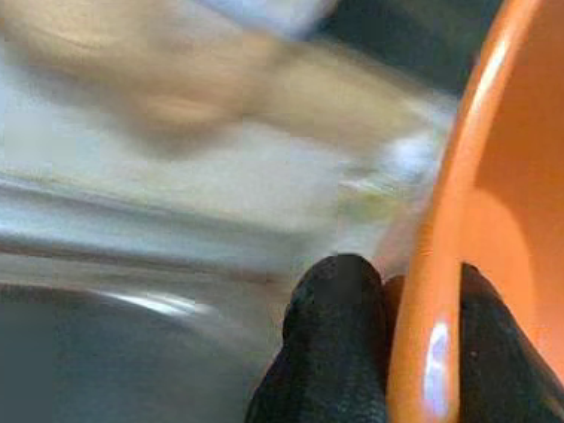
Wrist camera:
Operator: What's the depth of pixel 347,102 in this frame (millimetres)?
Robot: about 524 millimetres
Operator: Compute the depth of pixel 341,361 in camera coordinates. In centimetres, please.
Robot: about 6.4 centimetres
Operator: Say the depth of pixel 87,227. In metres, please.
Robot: about 0.412 metres
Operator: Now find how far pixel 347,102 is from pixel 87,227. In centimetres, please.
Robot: about 24.0 centimetres
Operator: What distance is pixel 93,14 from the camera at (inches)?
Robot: about 14.4 inches
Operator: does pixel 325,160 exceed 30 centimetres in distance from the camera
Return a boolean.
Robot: true
